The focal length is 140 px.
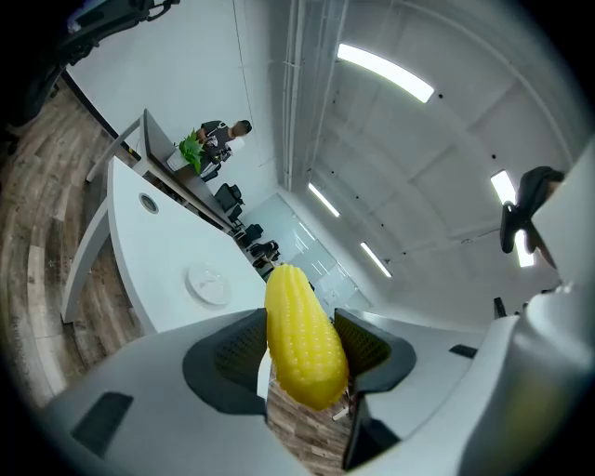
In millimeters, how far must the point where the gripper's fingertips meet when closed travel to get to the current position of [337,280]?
4371

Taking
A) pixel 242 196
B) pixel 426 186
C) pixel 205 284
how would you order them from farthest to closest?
pixel 242 196 > pixel 426 186 > pixel 205 284

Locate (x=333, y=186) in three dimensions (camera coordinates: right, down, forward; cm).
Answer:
(98.5, -154.6, 391.7)

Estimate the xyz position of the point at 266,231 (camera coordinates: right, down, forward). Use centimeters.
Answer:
(-107.9, -26.0, 447.5)

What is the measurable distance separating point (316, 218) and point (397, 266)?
3.091 meters

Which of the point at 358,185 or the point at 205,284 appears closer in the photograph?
the point at 205,284

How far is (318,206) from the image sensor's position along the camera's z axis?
15.786 ft

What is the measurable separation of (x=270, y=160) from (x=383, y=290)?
5.339 metres

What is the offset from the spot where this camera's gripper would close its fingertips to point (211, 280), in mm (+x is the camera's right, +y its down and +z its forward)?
(-243, 57, 221)

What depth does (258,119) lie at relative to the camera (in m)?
2.374

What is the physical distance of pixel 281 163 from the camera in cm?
409.9

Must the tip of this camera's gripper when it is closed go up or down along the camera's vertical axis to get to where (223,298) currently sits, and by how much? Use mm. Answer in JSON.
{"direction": "down", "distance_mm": 100}

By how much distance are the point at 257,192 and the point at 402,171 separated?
405.5 cm

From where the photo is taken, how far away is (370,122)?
2.129m

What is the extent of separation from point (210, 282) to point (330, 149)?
164.00 inches

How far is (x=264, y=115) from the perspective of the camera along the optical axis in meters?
2.380

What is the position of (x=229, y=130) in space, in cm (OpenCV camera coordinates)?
(-89.1, -137.5, 140.8)

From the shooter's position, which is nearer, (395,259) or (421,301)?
(421,301)

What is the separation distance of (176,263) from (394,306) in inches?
191.71

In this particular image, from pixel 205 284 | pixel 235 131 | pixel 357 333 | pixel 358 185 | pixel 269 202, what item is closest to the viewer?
pixel 357 333

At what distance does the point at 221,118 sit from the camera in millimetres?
1853

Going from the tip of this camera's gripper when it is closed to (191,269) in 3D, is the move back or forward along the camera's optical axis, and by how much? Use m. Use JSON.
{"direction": "forward", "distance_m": 0.165}

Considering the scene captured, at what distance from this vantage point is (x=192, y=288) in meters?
0.238

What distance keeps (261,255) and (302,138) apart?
3.209 m

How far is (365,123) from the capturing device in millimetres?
2215

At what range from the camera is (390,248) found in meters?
3.753

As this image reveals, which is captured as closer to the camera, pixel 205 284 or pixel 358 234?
pixel 205 284
